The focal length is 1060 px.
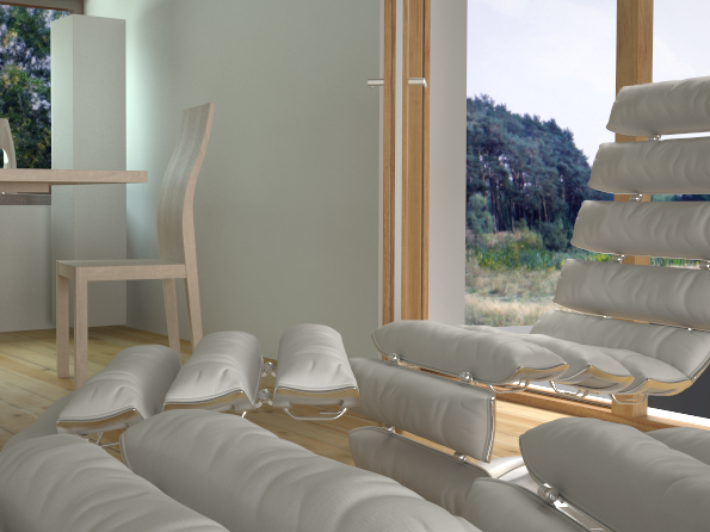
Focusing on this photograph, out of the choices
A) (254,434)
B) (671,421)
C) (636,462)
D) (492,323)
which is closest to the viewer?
(254,434)

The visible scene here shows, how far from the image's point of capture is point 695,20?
3.00m

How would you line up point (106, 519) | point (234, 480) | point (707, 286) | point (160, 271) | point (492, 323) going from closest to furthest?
point (106, 519) < point (234, 480) < point (707, 286) < point (160, 271) < point (492, 323)

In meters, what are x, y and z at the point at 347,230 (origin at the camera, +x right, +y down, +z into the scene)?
(-0.03, -0.13, 4.01)

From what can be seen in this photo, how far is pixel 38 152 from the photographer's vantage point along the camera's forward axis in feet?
18.8

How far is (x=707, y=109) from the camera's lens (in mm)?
2508

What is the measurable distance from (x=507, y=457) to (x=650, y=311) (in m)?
0.48

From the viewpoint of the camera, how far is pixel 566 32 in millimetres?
19007

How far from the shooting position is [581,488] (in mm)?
1259

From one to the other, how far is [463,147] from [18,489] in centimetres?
326

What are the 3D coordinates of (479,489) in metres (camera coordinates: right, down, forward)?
(0.16, 0.29, 1.39)

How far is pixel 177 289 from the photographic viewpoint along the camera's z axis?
5.06m

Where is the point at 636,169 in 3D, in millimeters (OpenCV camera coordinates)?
(682, -234, 2620)

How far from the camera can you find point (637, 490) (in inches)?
45.2

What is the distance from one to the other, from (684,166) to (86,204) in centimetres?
325

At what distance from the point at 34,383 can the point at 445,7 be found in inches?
81.6

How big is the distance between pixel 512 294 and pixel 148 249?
14120 millimetres

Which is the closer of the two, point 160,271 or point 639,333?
point 639,333

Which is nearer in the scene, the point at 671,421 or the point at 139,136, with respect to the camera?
the point at 671,421

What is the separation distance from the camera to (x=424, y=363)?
231 centimetres

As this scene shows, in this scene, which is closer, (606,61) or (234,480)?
(234,480)

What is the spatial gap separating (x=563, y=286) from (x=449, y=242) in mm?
1397

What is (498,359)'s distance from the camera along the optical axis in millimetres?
2085
